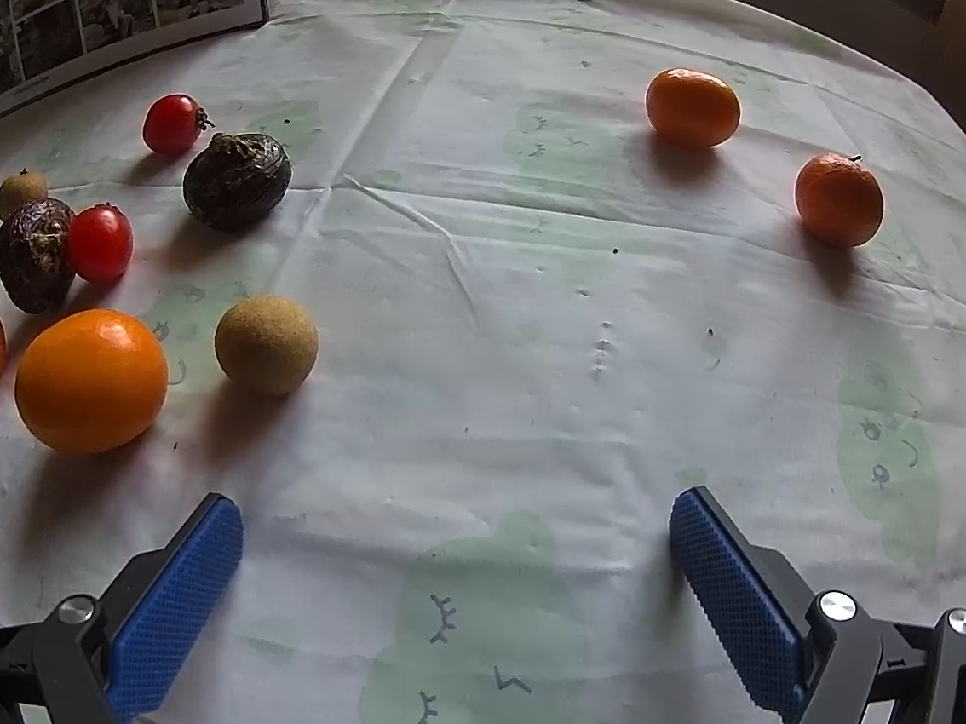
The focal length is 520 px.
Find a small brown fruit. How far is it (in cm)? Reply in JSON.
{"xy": [23, 187], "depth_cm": 17.0}
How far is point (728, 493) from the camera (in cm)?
11.3
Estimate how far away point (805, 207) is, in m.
0.16
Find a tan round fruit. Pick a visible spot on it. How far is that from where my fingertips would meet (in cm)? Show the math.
Where the fingertips would meet: pixel (460, 492), depth ≈ 12.9 cm
Tan round fruit: pixel (264, 337), depth ≈ 11.8 cm
Forward = object depth - fingertip depth = 11.8 - 12.9 = -1.1 cm
Right of the fingertips ≈ -4.6 cm
Down from the fingertips ≈ -3.9 cm
Distance = √(forward² + right² + down²) = √((-1.1)² + (-4.6)² + (-3.9)²) = 6.1 cm
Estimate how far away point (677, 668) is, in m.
0.09
